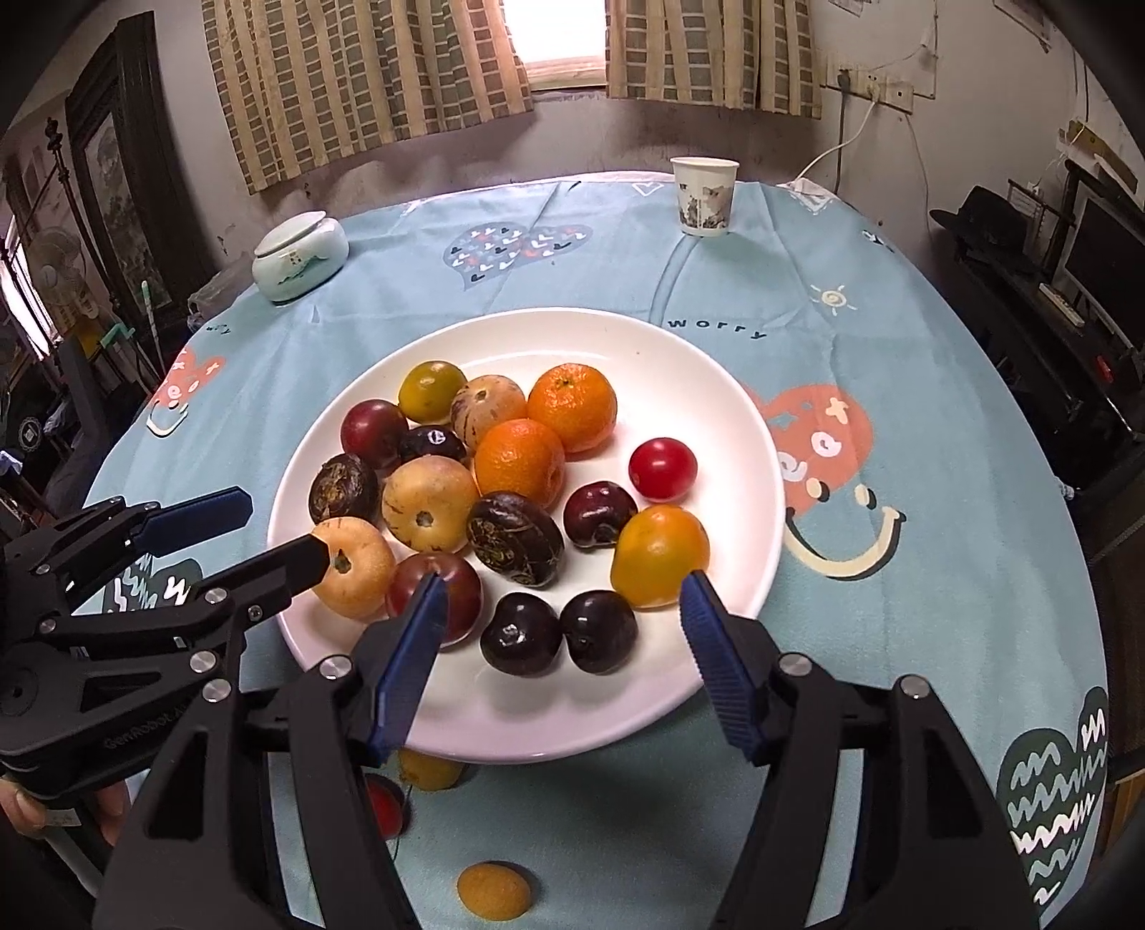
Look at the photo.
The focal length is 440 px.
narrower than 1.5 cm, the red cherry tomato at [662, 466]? no
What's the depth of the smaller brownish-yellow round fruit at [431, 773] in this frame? It's about 13 cm away.
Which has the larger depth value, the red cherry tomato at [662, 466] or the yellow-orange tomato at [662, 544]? Looks like the red cherry tomato.
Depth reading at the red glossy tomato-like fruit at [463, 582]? The camera is 16 cm from the red glossy tomato-like fruit at [463, 582].
